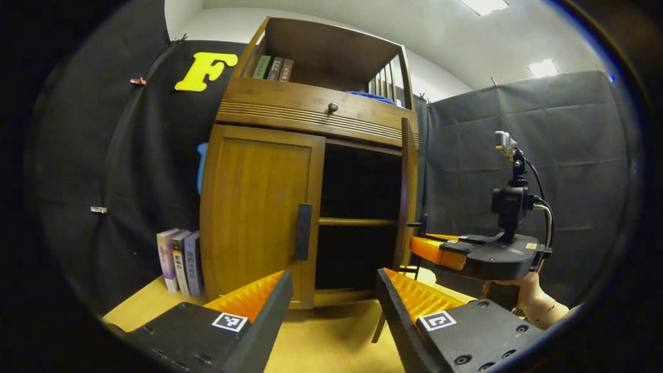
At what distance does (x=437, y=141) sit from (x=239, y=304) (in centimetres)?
155.3

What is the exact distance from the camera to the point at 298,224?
42.7 cm

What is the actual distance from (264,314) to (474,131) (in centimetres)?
144.0

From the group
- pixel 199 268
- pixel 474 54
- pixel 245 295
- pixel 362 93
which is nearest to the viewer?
pixel 245 295

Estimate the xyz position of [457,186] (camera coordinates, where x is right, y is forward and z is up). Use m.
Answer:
(0.818, 1.125, -0.008)

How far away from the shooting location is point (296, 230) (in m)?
0.44

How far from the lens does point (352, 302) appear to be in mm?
534

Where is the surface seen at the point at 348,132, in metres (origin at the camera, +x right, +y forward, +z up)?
(0.044, 0.495, 0.157)

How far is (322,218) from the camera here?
533 millimetres

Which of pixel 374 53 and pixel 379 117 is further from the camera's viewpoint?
pixel 374 53

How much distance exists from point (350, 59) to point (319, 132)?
631mm

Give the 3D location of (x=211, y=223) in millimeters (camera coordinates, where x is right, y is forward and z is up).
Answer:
(-267, 386, -98)

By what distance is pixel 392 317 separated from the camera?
0.285ft

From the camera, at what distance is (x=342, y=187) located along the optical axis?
85.3 centimetres

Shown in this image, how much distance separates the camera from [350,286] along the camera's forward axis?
656 millimetres

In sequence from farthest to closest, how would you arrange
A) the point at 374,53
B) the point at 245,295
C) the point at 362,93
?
1. the point at 374,53
2. the point at 362,93
3. the point at 245,295

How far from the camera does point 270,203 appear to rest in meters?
0.43

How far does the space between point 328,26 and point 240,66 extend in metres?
0.44

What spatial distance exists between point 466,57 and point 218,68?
8.890ft

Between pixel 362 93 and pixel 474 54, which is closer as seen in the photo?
pixel 362 93

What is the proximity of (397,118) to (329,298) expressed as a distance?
2.170 ft

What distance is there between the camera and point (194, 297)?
44.1 centimetres

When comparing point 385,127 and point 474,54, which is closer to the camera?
point 385,127
